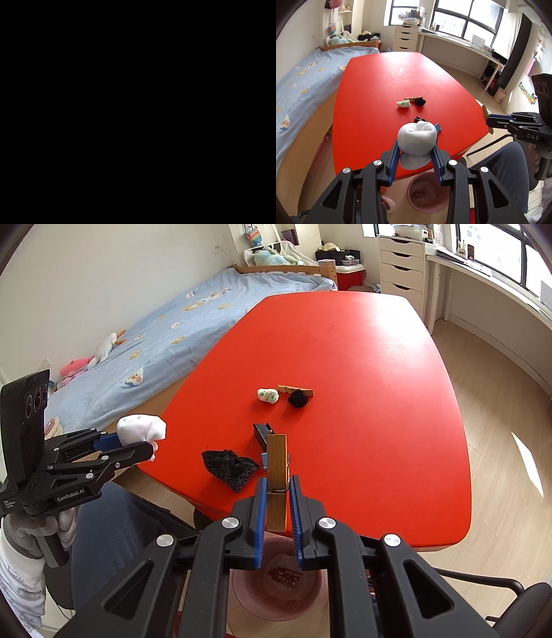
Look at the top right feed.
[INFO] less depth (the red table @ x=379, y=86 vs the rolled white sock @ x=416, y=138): The rolled white sock.
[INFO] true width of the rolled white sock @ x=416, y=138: 3.5 cm.
